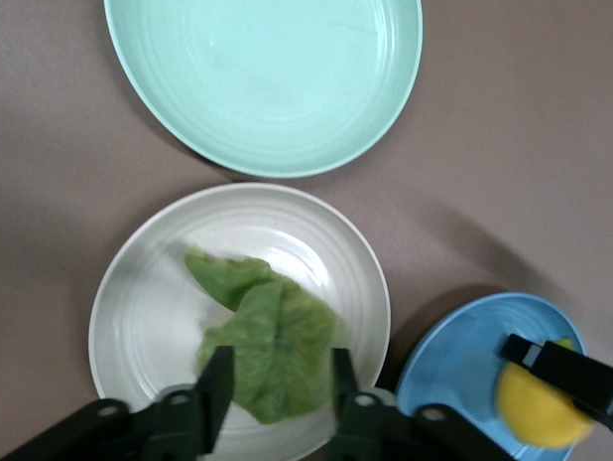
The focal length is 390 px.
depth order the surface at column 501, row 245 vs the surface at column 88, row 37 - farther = the surface at column 501, row 245
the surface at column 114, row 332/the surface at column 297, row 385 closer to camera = the surface at column 114, row 332
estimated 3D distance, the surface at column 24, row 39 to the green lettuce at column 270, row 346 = 24 cm
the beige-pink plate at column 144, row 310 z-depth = 24 cm
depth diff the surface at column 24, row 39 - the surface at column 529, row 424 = -6 cm
